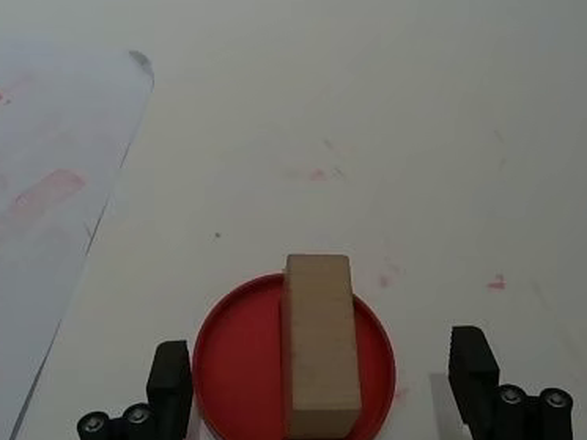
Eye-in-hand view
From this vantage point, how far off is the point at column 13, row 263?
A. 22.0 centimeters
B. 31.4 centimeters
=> A
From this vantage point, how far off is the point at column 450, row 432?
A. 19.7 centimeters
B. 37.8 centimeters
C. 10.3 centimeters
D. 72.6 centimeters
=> A
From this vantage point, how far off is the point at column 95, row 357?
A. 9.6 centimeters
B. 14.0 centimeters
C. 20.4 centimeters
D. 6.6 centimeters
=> C
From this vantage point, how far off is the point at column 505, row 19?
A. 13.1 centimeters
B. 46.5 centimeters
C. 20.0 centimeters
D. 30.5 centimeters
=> D
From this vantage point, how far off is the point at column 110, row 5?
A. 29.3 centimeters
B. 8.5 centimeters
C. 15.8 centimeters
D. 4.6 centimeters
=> A
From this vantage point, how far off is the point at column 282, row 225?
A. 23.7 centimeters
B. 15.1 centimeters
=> A
